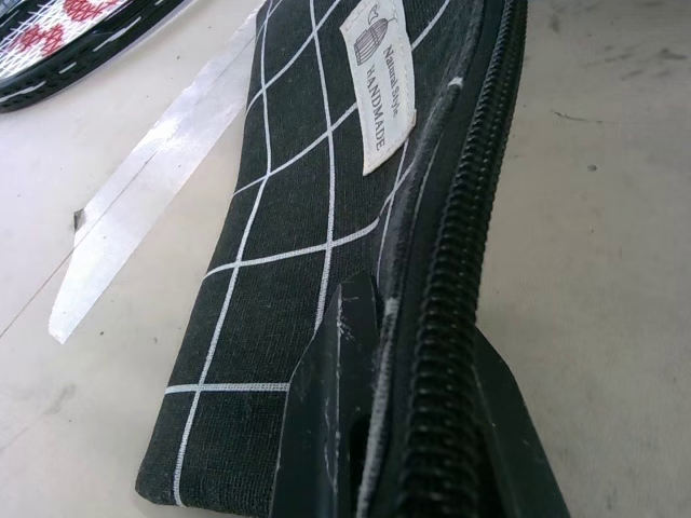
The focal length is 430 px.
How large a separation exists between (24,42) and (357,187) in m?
0.374

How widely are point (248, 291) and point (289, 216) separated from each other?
0.029 m

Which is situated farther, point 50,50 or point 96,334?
point 50,50

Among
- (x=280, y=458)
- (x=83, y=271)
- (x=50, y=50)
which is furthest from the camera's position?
(x=50, y=50)

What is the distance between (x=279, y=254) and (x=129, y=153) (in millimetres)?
138

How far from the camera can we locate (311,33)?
0.179m

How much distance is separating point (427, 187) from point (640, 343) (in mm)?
64

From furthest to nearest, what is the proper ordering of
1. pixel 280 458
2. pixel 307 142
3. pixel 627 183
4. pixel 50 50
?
pixel 50 50, pixel 307 142, pixel 627 183, pixel 280 458

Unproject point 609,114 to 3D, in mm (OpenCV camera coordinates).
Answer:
(78, -44, 125)

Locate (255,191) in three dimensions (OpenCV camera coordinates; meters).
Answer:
(-0.034, -0.026, 0.162)

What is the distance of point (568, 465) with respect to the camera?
0.278ft

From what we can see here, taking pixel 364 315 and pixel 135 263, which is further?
pixel 135 263

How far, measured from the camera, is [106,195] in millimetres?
210

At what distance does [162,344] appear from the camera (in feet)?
0.485

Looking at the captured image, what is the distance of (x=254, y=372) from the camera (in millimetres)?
116

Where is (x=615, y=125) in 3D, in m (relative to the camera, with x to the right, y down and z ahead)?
(0.079, -0.040, 0.122)

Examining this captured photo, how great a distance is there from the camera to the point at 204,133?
20.8 centimetres

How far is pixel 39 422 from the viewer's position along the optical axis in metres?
0.149

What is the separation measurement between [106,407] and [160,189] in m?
0.100

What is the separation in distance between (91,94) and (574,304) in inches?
11.75

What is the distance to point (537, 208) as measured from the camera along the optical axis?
4.61 inches

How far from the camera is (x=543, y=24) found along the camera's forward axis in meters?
0.154

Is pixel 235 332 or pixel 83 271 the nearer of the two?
pixel 235 332
